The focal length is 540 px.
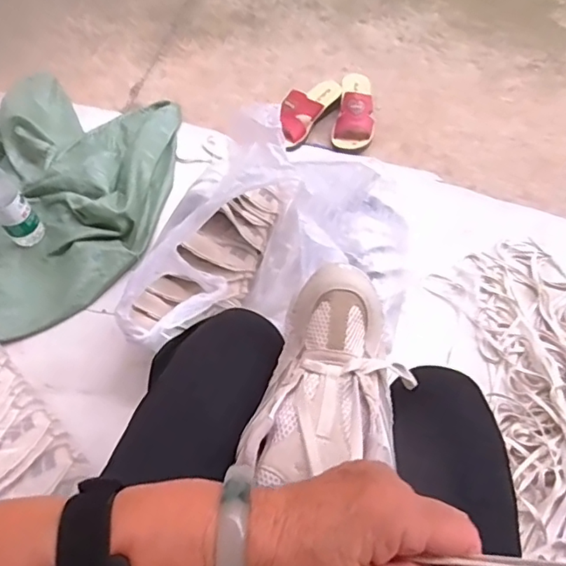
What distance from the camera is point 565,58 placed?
136.8 cm

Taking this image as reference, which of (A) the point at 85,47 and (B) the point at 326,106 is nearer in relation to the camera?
(B) the point at 326,106

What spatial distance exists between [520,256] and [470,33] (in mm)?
738

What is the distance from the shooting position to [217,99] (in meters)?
1.249

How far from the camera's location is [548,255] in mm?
1013

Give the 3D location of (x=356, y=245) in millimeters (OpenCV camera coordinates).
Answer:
(110, -56, 808)

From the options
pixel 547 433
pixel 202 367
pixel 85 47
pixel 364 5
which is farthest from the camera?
pixel 364 5

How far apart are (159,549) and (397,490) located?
105 millimetres

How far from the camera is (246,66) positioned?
131.0 cm

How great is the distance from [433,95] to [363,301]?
3.354 ft

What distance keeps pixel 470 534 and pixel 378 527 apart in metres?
0.050

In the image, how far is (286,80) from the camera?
1303 mm

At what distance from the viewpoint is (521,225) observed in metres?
1.041

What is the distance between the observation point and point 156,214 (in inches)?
42.41

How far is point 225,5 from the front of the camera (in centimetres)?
145.8

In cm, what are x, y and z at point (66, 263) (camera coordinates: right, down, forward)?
(-39.7, -3.5, 99.1)

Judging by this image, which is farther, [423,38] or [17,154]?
[423,38]

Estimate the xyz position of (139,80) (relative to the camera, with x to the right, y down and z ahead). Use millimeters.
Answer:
(-345, -487, 1299)

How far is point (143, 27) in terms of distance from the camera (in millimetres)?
1413

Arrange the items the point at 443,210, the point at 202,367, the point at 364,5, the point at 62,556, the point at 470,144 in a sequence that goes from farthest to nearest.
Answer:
the point at 364,5 > the point at 470,144 > the point at 443,210 > the point at 202,367 > the point at 62,556

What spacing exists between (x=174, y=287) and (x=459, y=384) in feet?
1.536

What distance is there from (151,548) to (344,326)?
0.241 meters

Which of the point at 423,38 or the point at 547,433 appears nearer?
the point at 547,433
